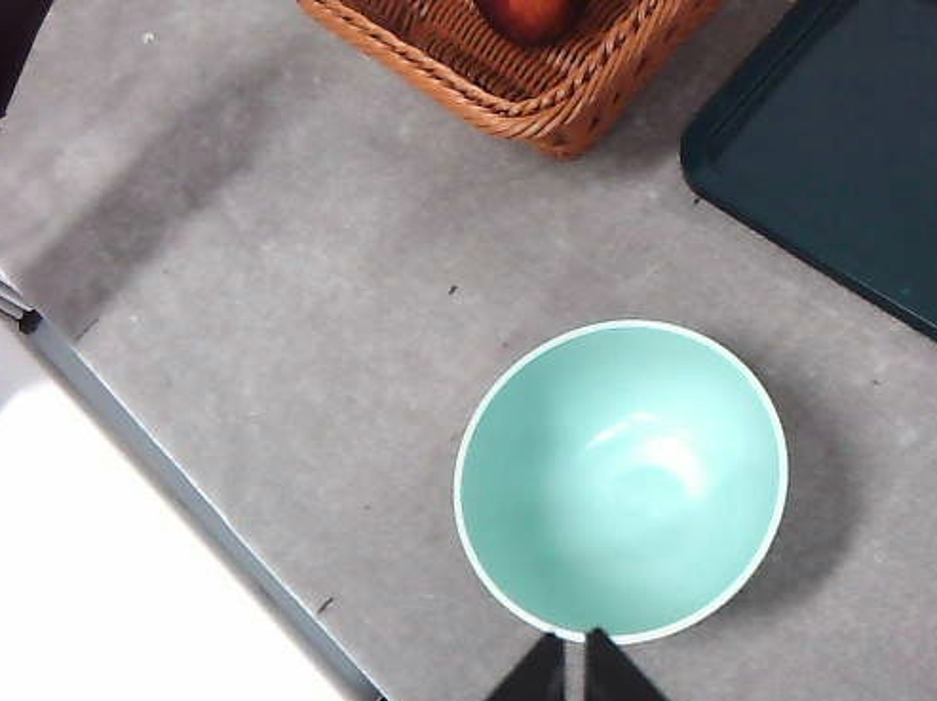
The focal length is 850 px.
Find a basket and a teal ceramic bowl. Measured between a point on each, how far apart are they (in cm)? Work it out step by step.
Basket: at (557, 95), depth ≈ 35.5 cm
Teal ceramic bowl: at (620, 475), depth ≈ 36.1 cm
Offset in the image plane ≈ 16.0 cm
Depth offset = 36.1 - 35.5 = 0.6 cm
Straight-line distance = √(offset in the image plane² + depth offset²) = √(16.0² + 0.6²) = 16.0 cm
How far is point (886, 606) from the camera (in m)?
0.317
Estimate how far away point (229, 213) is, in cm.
47.2
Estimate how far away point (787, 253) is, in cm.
37.5
